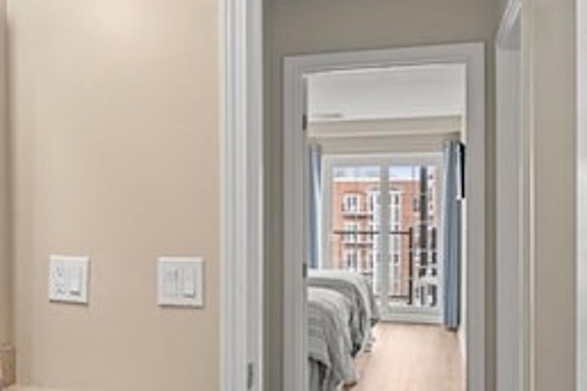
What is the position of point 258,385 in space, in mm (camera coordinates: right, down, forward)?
(-99, 495, 1764)

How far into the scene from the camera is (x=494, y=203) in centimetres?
342

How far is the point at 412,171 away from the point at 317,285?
10.5 ft

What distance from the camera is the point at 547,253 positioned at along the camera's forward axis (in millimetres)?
2166

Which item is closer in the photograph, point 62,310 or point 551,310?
point 62,310

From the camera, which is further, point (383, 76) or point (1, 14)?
point (383, 76)

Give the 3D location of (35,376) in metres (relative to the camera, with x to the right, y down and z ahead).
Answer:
(-0.70, 0.49, 1.75)

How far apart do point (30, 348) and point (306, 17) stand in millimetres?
2367

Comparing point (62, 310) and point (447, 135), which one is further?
point (447, 135)

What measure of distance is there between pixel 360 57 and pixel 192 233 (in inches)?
80.9

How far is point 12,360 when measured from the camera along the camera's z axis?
1.75 metres

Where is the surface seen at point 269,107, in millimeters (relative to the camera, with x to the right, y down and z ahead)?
(-141, -437, 3515)

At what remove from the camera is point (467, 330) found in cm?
359

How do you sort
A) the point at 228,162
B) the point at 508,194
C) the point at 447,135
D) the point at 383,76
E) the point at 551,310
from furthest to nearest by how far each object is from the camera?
the point at 447,135, the point at 383,76, the point at 508,194, the point at 551,310, the point at 228,162

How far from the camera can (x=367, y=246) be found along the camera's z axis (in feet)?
29.1

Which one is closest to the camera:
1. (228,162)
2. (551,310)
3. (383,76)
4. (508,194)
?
(228,162)

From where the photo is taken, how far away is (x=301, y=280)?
3.61 m

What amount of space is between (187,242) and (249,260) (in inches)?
6.2

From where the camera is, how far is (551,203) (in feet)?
7.12

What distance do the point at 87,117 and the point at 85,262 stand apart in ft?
1.25

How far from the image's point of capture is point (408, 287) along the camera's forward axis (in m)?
8.82

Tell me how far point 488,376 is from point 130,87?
2398 millimetres

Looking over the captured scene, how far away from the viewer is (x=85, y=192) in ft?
5.72
